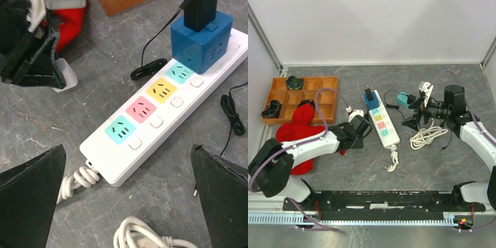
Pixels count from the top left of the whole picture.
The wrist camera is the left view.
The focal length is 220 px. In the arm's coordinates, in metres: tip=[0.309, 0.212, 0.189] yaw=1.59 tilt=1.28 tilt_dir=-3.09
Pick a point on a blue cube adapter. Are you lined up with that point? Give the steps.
Blue cube adapter: pixel (199, 46)
Where the gripper would land, going straight down: (143, 185)
Gap right in the image ≈ 0.078 m
Gap up in the image ≈ 0.157 m
Image right, in the arm's axes = (cos(yaw), sin(yaw)) = (cos(1.59), sin(1.59)) = (-0.019, 1.000)
Image up, in the arm's axes = (-sin(yaw), cos(yaw)) = (-1.000, -0.019)
Move = gap right × image right + gap up × image up = 0.078 × (-0.019, 1.000) + 0.157 × (-1.000, -0.019) = (-0.158, 0.075) m
New position = tip + move = (0.309, 0.212) + (-0.158, 0.075) = (0.151, 0.287) m
Distance to move = √((-0.158)² + 0.075²) = 0.175 m
Lined up (within 0.02 m)? 0.175 ≥ 0.02, so no
